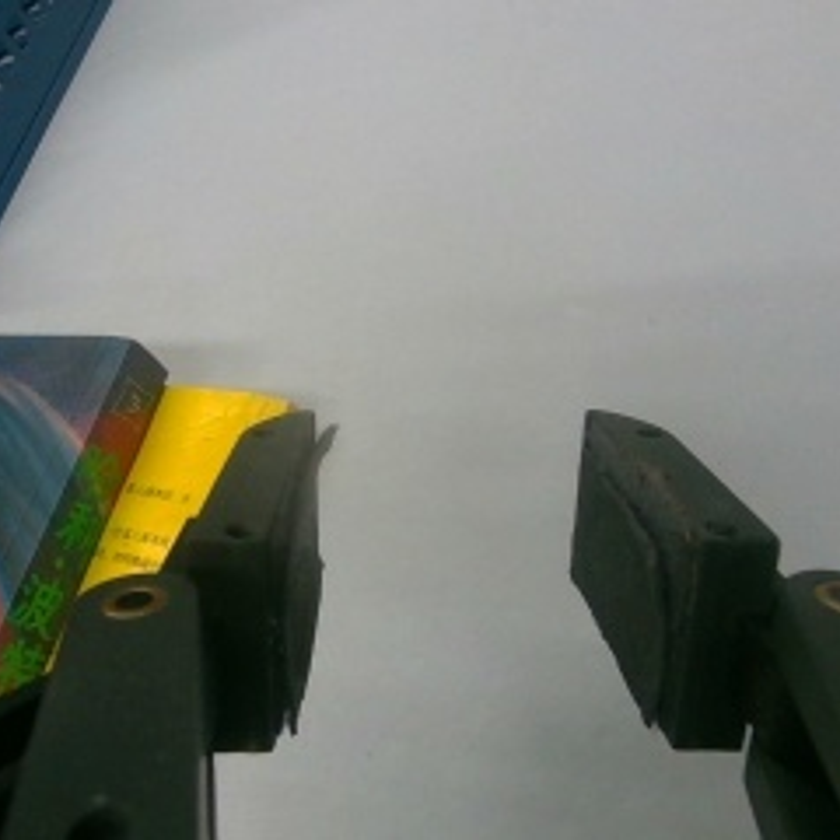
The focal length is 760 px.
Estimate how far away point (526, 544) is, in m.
0.158
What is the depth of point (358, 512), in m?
0.177
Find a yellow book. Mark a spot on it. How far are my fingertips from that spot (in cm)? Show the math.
Where the fingertips would meet: pixel (440, 479), depth ~ 11.2 cm
Yellow book: pixel (204, 414), depth ~ 18.9 cm
Ahead = object depth - fingertip depth = 18.9 - 11.2 = 7.7 cm
Right of the fingertips ~ -5.2 cm
Down from the fingertips ~ -1.0 cm
Straight-line distance = sqrt(ahead**2 + right**2 + down**2) = sqrt(7.7**2 + (-5.2)**2 + (-1.0)**2) = 9.3 cm
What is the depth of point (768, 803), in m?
0.067
